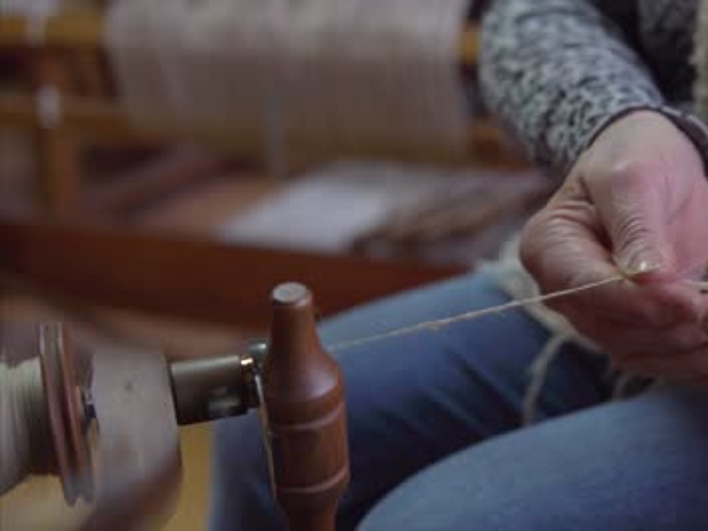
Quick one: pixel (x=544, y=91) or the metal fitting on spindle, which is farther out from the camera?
Pixel (x=544, y=91).
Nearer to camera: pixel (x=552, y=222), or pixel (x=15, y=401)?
Pixel (x=15, y=401).
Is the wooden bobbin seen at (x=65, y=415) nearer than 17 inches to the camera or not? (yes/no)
No.
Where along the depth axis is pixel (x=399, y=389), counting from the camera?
39.2 inches.
